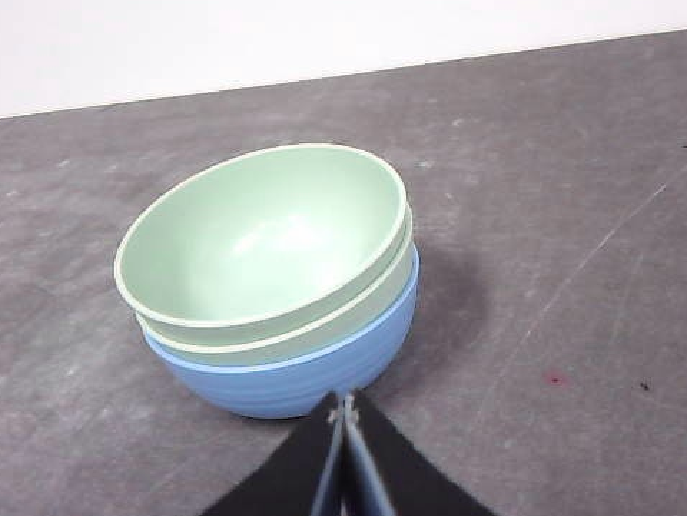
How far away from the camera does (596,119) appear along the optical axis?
0.526m

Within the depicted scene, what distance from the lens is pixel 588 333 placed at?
317 millimetres

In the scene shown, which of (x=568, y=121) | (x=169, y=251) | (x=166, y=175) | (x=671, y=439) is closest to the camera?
(x=671, y=439)

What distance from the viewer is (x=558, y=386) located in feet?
0.955

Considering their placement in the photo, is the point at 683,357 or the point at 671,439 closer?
the point at 671,439

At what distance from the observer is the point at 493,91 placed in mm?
629

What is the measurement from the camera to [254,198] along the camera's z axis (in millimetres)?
358

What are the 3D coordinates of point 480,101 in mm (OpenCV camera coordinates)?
(128, -147, 614)

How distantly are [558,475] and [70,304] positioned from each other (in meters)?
0.334

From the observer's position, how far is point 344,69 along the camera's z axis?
2.530 feet

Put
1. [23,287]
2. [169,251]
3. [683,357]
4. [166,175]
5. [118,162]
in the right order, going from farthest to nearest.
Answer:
1. [118,162]
2. [166,175]
3. [23,287]
4. [169,251]
5. [683,357]

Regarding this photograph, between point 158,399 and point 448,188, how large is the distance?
256mm

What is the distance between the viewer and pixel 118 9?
0.783 metres

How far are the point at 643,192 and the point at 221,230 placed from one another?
0.875 feet

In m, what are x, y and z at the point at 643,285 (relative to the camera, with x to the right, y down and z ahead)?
(0.157, 0.015, 0.338)

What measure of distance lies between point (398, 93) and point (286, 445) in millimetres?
617

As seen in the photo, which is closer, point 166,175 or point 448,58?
point 166,175

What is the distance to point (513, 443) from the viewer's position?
269 mm

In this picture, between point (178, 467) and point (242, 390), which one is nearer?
point (242, 390)

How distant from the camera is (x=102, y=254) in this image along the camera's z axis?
0.497 m

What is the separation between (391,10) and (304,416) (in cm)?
54.8

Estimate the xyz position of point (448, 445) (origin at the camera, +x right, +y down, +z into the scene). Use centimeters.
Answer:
(4.5, 8.1, 27.5)

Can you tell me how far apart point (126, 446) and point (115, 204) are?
12.46 inches
